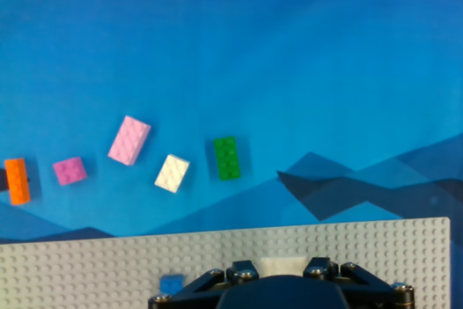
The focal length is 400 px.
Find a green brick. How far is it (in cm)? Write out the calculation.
Location: (225, 147)
Endpoints: (223, 138), (230, 179)
Apparent size = √((230 − 223)² + (179 − 138)²) = 42 px
Physical size ≈ 3.1 cm
Distance from the camera = focal length × physical size ÷ apparent size = 400 × 3.1 ÷ 42 = 29.5 cm
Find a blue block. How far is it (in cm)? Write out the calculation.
Location: (171, 281)
Endpoints: (160, 284), (182, 284)
Apparent size = 182 − 160 = 22 px
Physical size ≈ 1.6 cm
Distance from the camera = focal length × physical size ÷ apparent size = 400 × 1.6 ÷ 22 = 29.1 cm
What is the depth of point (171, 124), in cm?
30.0
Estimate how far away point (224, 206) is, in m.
0.309
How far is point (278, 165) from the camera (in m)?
0.310
